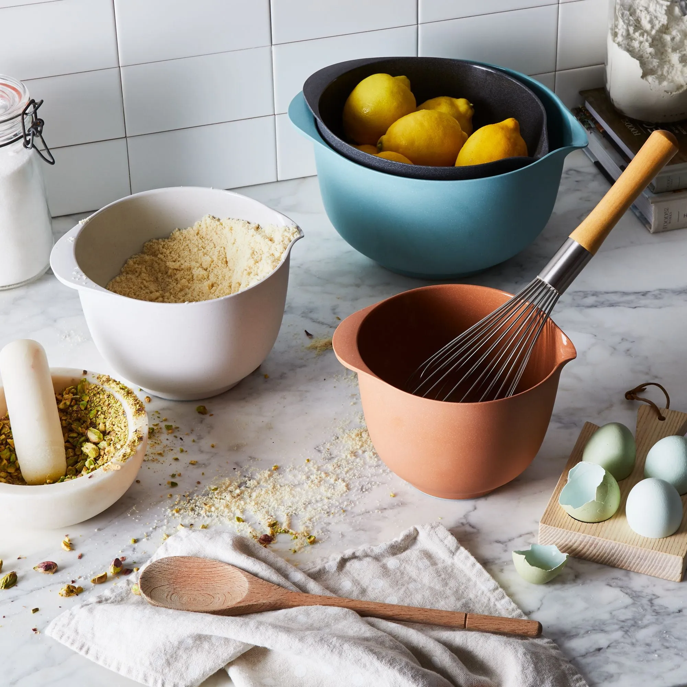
- Would the white mixing bowl at (171, 327) make it through a 10 inches-wide passage? Return a boolean.
- True
- Would the terracotta mixing bowl at (444, 426) make it through a 3 inches-wide passage? Return a boolean.
- False
- Can u tell how long the dark grey bowl at (426, 86) is
- 9.8 inches
- From end to end, how long is the whisk?
- 11.4 inches
- Which lies at the greater depth: the teal mixing bowl at (443, 205) or the terracotta mixing bowl at (444, 426)?
- The teal mixing bowl
